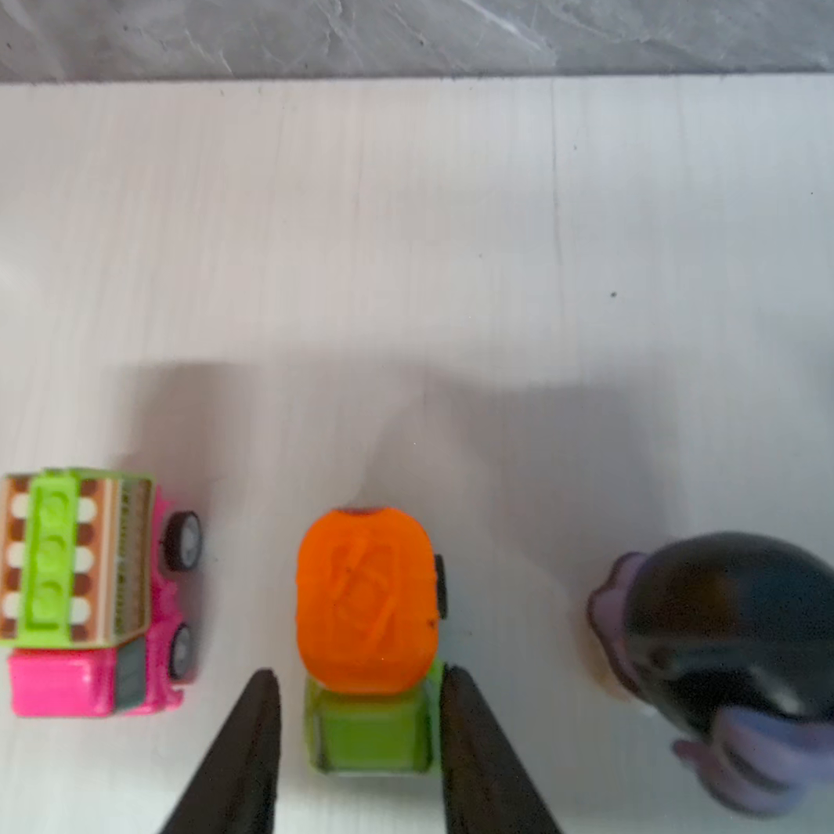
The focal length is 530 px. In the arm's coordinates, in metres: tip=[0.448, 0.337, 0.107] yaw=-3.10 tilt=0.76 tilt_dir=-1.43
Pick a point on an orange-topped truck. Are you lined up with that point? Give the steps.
Orange-topped truck: pixel (368, 597)
Where the gripper would land if lowered vertically: (363, 699)
Offset right in the picture ≈ 0.002 m
Offset up in the picture ≈ 0.016 m
Picture right, in the arm's axes = (cos(yaw), sin(yaw)) = (cos(-3.10), sin(-3.10)) = (-0.999, -0.042)
Picture up, in the arm's axes = (-sin(yaw), cos(yaw)) = (0.042, -0.999)
Move = offset right * picture right + offset up * picture up = 0.002 * (-0.999, -0.042) + 0.016 * (0.042, -0.999) = (-0.001, -0.016) m
New position = tip + move = (0.448, 0.337) + (-0.001, -0.016) = (0.447, 0.321) m
Distance to move = sqrt((-0.001)^2 + (-0.016)^2) = 0.016 m
Lined up (within 0.02 m)? 0.016 < 0.02, so yes
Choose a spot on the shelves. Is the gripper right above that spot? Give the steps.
Shelves: pixel (438, 265)
Where the gripper would land if lowered vertically: (363, 699)
Offset right in the picture ≈ 0.017 m
Offset up in the picture ≈ 0.094 m
Picture right, in the arm's axes = (cos(yaw), sin(yaw)) = (cos(-3.10), sin(-3.10)) = (-0.999, -0.042)
Picture up, in the arm's axes = (-sin(yaw), cos(yaw)) = (0.042, -0.999)
Move = offset right * picture right + offset up * picture up = 0.017 * (-0.999, -0.042) + 0.094 * (0.042, -0.999) = (-0.013, -0.095) m
New position = tip + move = (0.448, 0.337) + (-0.013, -0.095) = (0.435, 0.242) m
Distance to move = sqrt((-0.013)^2 + (-0.095)^2) = 0.096 m
Lined up (within 0.02 m)? 0.096 >= 0.02, so no
